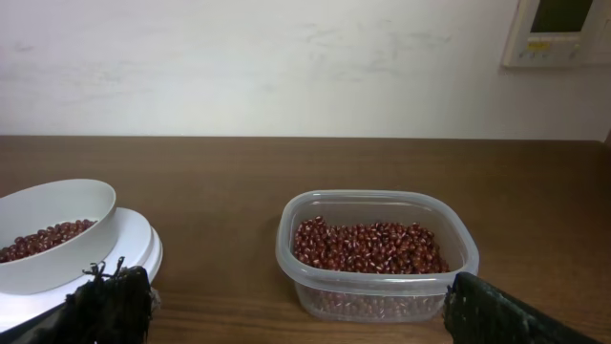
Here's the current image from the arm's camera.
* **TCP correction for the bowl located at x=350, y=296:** right 3.6 cm, then down 11.4 cm
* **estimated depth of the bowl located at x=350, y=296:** 23.6 cm
